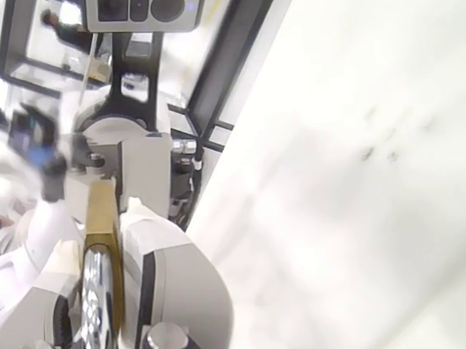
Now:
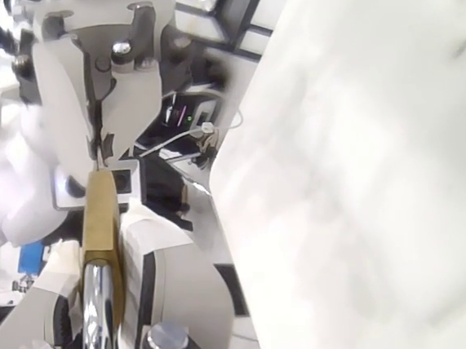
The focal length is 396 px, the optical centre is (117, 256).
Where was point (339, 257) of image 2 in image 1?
[285, 318]
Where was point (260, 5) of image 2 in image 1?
[226, 105]
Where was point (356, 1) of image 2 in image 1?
[295, 112]
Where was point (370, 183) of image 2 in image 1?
[307, 256]
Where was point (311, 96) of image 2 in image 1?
[262, 184]
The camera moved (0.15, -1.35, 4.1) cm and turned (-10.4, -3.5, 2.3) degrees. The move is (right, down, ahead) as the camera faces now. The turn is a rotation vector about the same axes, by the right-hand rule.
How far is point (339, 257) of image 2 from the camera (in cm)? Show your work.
Match in image 1: (285, 318)
Lens distortion: small
Corrected for the turn = (285, 318) rotated by (10.4, 3.5, -2.3) degrees = (313, 239)
Disparity in x = 313 − 339 = -26 px
Pixels from centre = 313 − 117 = 196 px
Depth = (focal length × move right − pixels from centre × move ahead) / disparity = (396 × 0.15 − 196 × 4.1) / (-26) = (59.4 − 803.6) / (-26) = -744.2 / (-26) = 28.6 cm
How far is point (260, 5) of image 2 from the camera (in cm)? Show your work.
Match in image 1: (226, 105)
Lens distortion: too large to triangulate
Depth ≈ 113.0 cm
